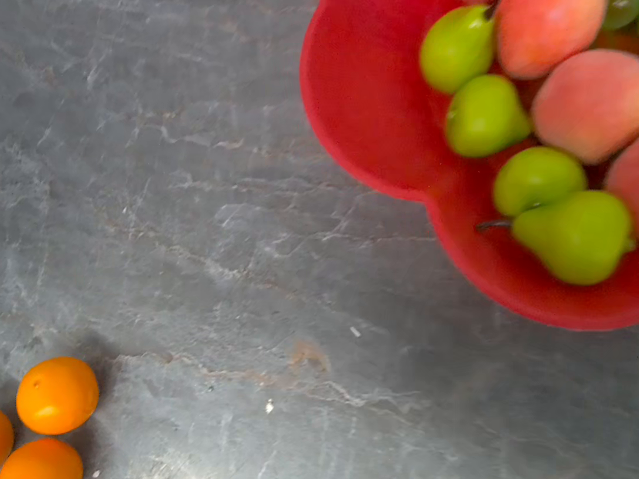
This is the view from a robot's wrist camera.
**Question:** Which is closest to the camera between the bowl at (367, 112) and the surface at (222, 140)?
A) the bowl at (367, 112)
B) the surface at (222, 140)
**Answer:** A

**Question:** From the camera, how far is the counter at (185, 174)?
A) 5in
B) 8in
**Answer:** B

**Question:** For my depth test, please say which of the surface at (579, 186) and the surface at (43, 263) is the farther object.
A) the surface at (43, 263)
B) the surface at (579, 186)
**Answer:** A

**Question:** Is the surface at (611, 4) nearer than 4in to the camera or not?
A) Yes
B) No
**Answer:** B

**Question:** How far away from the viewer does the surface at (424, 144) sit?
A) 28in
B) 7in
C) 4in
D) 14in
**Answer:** B

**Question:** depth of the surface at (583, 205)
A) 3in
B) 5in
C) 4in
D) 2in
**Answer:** B

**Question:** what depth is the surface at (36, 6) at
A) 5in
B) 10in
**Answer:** B

